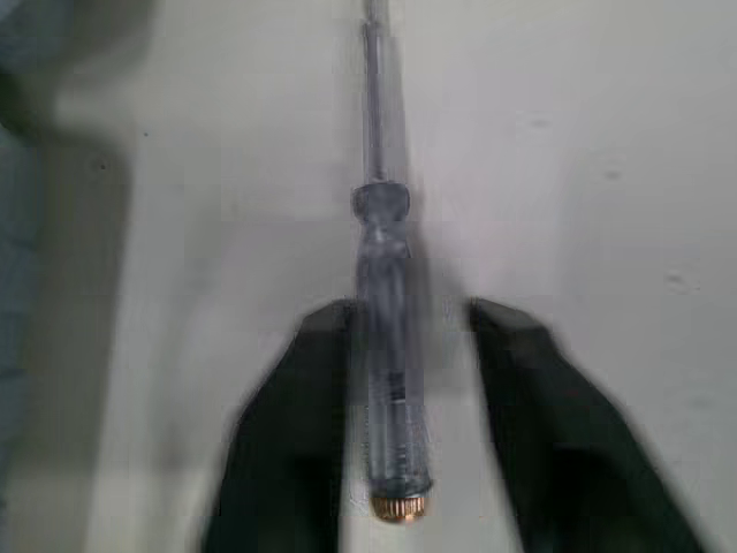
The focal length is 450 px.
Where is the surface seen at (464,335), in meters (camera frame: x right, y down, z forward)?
(0.022, 0.013, 0.102)

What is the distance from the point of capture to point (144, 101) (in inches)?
3.99

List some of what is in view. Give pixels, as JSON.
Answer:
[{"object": "clear-handled screwdriver", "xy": [390, 369]}]

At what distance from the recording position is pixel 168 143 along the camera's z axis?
0.332ft

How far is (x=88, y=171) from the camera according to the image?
0.327 feet

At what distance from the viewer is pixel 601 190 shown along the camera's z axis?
0.104 metres

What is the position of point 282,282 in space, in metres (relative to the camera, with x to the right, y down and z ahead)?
(-0.018, 0.001, 0.101)

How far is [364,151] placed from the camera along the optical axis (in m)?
0.103

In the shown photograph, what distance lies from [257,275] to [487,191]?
0.055 m

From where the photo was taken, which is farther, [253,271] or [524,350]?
[253,271]

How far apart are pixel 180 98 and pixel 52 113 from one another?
27 mm

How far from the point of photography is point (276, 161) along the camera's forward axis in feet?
0.334

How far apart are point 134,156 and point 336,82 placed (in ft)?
0.159

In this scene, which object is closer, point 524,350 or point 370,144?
point 524,350

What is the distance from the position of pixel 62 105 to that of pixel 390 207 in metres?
0.075

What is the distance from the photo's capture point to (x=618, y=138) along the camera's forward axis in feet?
0.344

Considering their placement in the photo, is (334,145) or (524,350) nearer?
(524,350)

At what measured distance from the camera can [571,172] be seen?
0.341 ft
